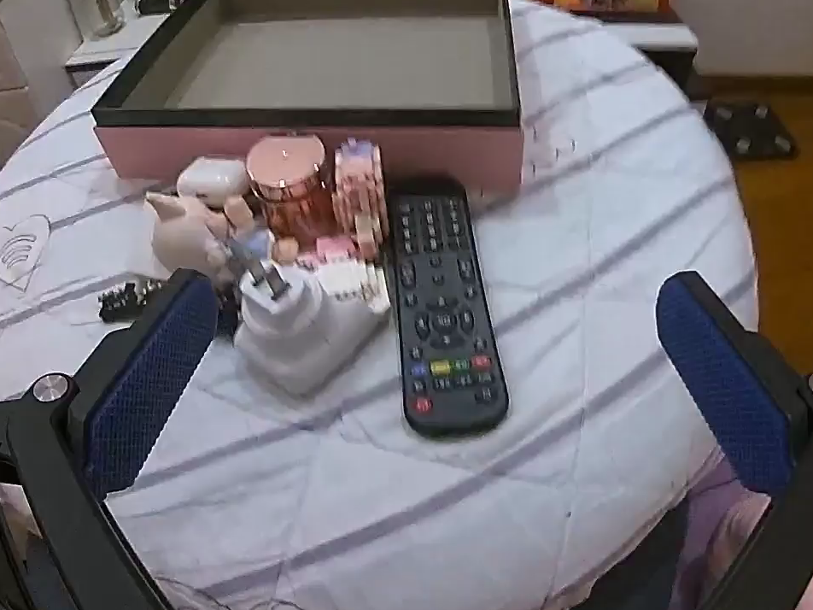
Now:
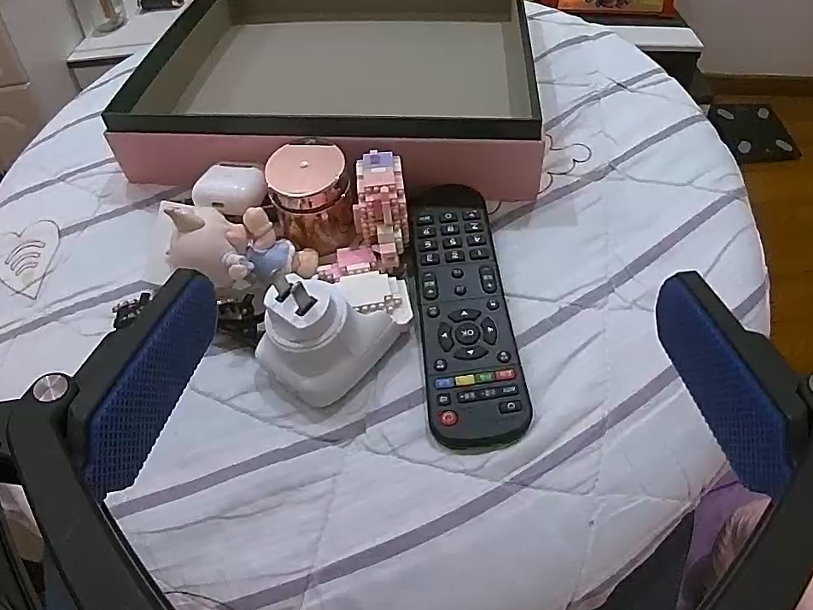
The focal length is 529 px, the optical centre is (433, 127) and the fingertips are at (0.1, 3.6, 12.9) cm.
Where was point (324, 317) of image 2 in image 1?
[298, 302]
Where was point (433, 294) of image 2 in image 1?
[411, 283]
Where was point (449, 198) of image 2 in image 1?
[429, 188]
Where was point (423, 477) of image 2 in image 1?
[397, 465]
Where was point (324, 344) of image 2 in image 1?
[299, 330]
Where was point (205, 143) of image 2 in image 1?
[190, 137]
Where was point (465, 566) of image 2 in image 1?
[437, 557]
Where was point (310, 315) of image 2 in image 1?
[284, 301]
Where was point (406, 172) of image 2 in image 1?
[385, 161]
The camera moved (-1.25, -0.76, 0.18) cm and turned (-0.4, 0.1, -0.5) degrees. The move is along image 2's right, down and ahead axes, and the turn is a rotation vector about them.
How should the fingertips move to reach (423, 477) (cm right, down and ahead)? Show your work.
In image 1: (397, 465)
Lens distortion: too large to triangulate
Depth by eye ~ 18.9 cm
Right of the camera ~ -0.4 cm
Down from the camera ~ 14.9 cm
From the fingertips = (right, down, depth) - fingertips = (-0.4, 14.9, 18.9) - (0.1, 3.6, 12.9) = (-0.5, 11.3, 6.0) cm
Would closing now pinch that exact spot? no
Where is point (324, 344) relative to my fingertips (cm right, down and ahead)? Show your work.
In image 1: (299, 330)
Lens distortion: too large to triangulate
Depth by eye ~ 20.6 cm
Right of the camera ~ -4.6 cm
Down from the camera ~ 9.1 cm
From the fingertips = (right, down, depth) - fingertips = (-4.6, 9.1, 20.6) - (0.1, 3.6, 12.9) = (-4.7, 5.5, 7.7) cm
Would closing now pinch that exact spot? no
